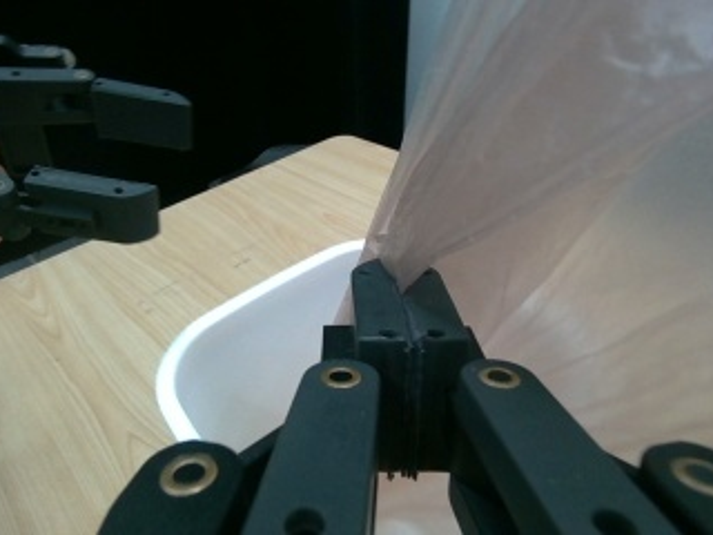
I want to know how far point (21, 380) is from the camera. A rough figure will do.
374 millimetres
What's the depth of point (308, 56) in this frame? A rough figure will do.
1473 millimetres
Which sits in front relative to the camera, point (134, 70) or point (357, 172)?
Point (357, 172)
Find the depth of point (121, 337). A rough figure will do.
407 millimetres
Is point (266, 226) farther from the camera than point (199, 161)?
No
